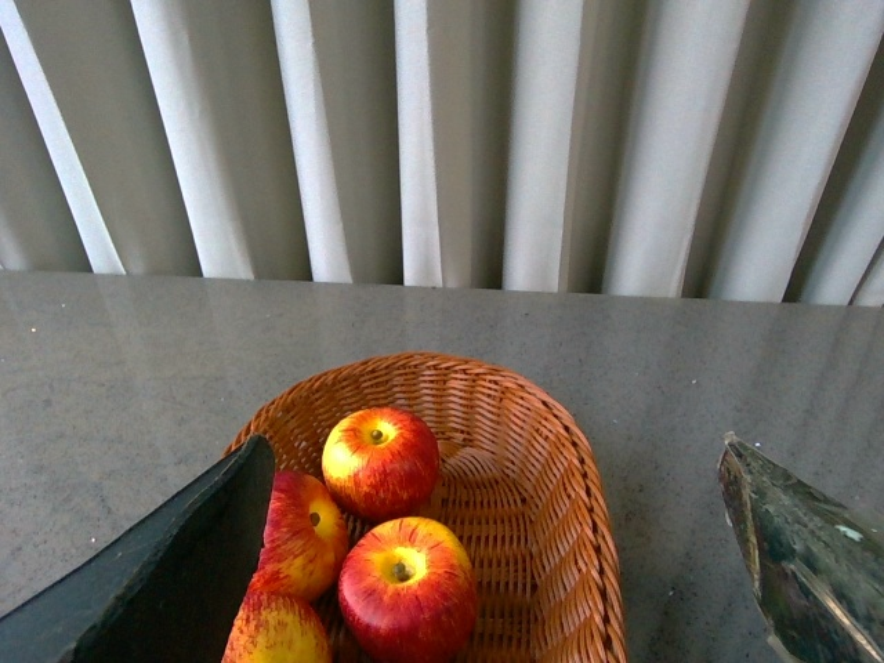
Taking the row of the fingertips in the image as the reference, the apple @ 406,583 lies below it.
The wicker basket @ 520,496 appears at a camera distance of 38 cm.
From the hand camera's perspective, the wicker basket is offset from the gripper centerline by 22 cm down.
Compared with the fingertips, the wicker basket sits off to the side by 5 cm to the right.
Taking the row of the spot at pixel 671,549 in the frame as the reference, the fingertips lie above it.
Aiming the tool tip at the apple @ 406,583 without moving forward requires 2 cm to the left and 16 cm down.
